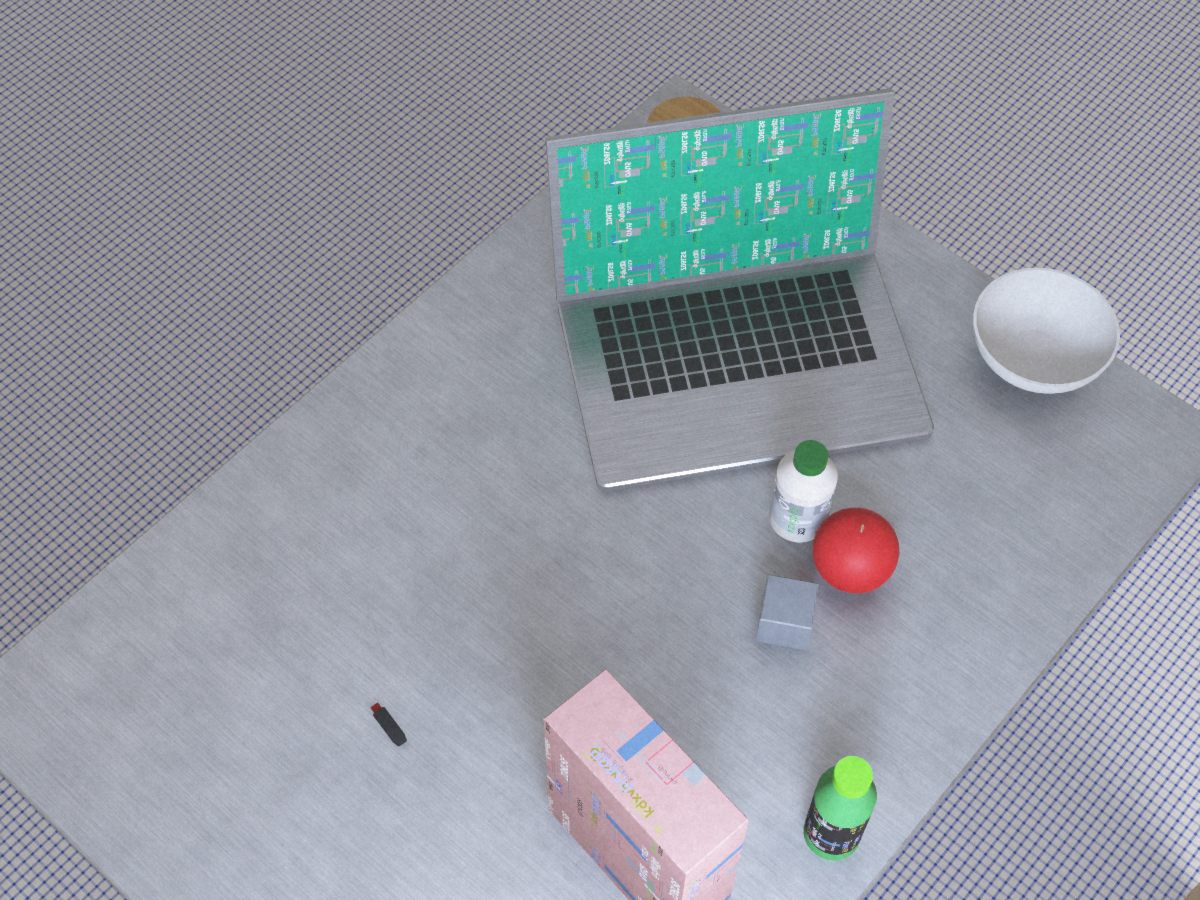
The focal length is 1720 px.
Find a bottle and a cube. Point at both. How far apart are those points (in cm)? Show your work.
Bottle: pixel (840, 809), depth ~ 135.3 cm
Cube: pixel (787, 612), depth ~ 151.0 cm
Offset across the image ~ 14.2 cm
Depth offset = 151.0 - 135.3 = 15.7 cm
Total distance = sqrt(offset across the image**2 + depth offset**2) = sqrt(14.2**2 + 15.7**2) = 21.2 cm
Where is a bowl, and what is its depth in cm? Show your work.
Pixel: (1045, 330)
Edges: (973, 331), (1119, 331)
Apparent size = 1119 - 973 = 146 px
Physical size ~ 13.9 cm
Distance = focal length * physical size / apparent size = 1720 * 13.9 / 146 = 163.8 cm
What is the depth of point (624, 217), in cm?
165.8
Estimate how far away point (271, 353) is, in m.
2.834
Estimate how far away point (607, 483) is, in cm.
161.6
